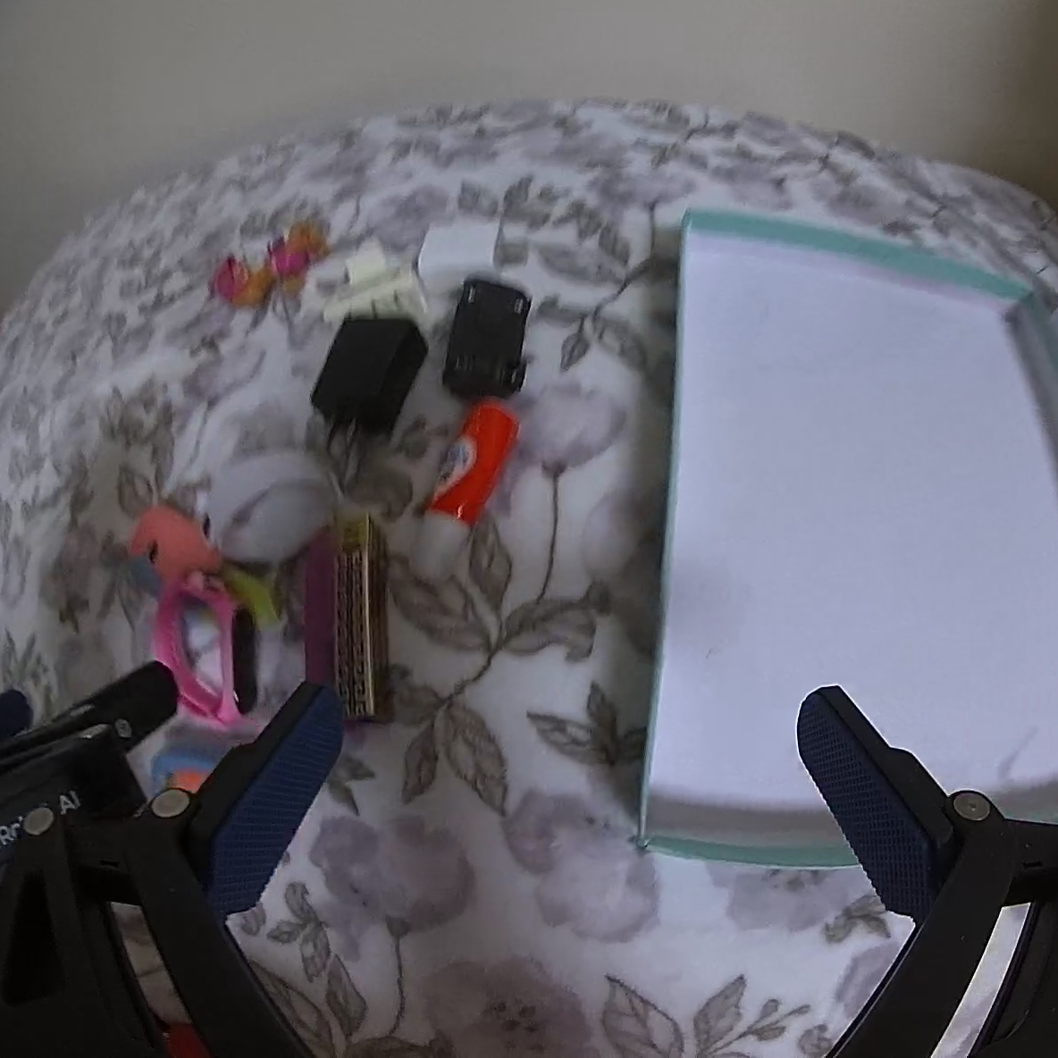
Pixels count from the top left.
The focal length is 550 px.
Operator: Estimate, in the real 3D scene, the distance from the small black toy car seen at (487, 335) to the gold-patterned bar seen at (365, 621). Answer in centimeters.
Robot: 13.5 centimeters
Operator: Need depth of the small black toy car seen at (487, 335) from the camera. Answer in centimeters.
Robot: 23.7 centimeters
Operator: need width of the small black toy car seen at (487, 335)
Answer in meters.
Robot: 0.035 meters
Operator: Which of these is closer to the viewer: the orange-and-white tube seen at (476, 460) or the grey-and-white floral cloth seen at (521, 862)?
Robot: the grey-and-white floral cloth
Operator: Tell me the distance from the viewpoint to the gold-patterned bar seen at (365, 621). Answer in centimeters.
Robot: 19.1 centimeters
